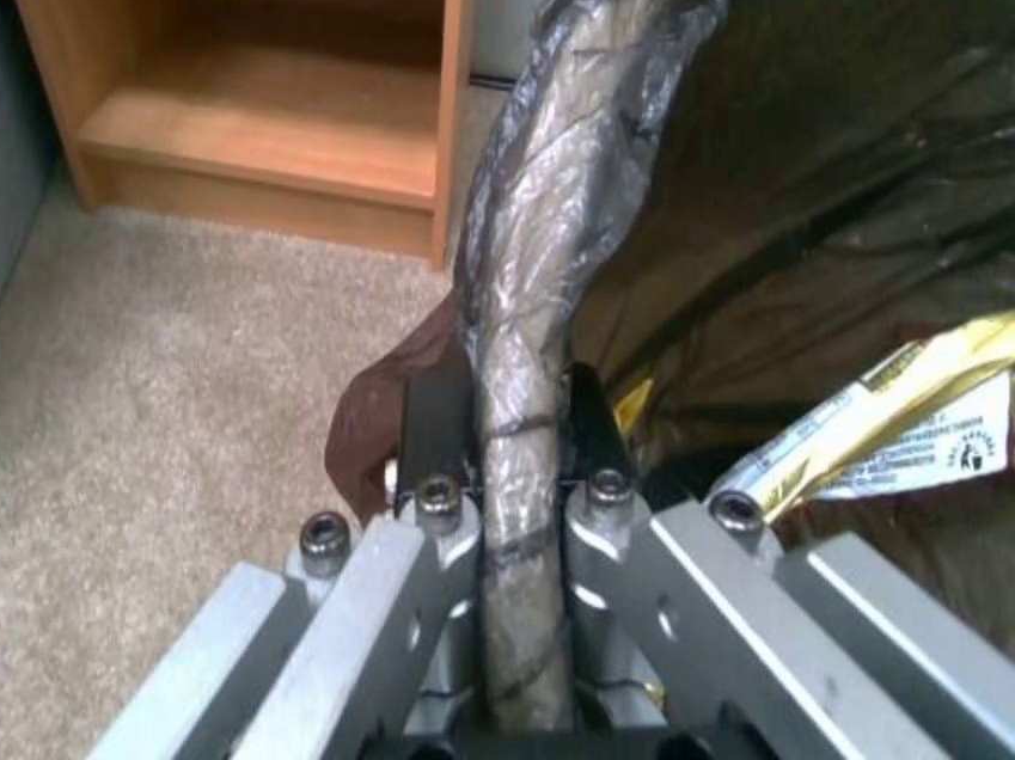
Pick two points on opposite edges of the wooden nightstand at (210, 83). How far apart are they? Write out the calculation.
Physical span ~ 38.5 cm
Edge pixels: (44, 83), (464, 83)
Span in pixels = 464 - 44 = 420 px
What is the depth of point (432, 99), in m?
0.67
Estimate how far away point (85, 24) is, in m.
0.57
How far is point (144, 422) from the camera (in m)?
0.48
